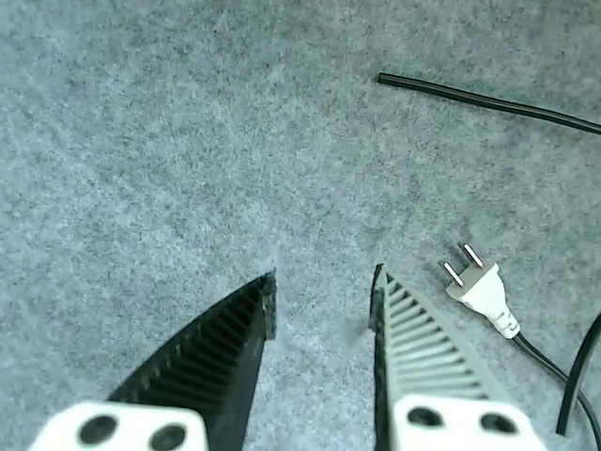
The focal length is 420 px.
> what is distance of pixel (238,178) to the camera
around 0.184 m
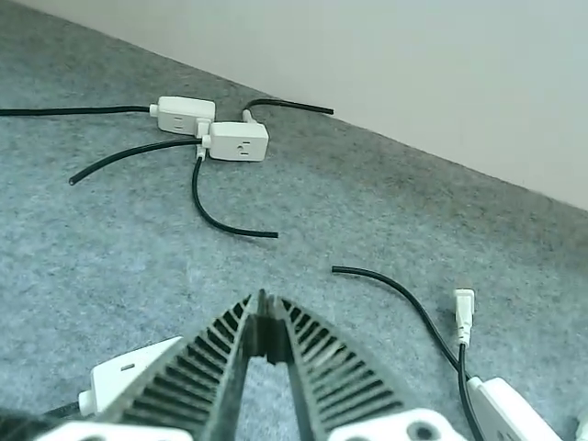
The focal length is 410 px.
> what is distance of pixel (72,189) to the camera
around 0.351 m
